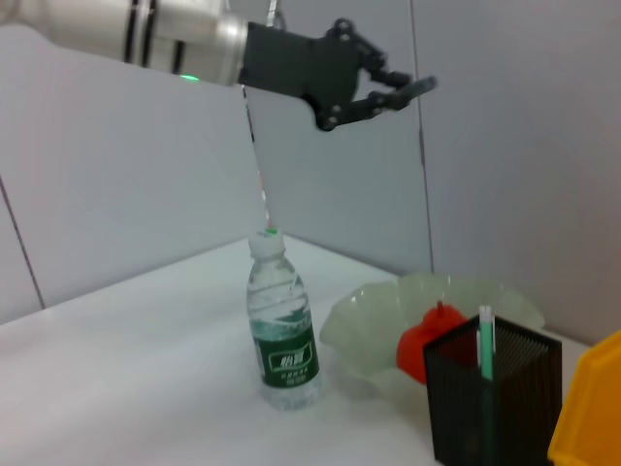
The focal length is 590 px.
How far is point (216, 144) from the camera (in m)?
1.014
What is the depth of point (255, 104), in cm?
101.0
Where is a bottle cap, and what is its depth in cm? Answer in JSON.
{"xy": [266, 243], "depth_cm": 52.1}
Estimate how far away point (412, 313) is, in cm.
67.5
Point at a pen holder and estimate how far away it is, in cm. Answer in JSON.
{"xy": [499, 422], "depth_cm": 40.1}
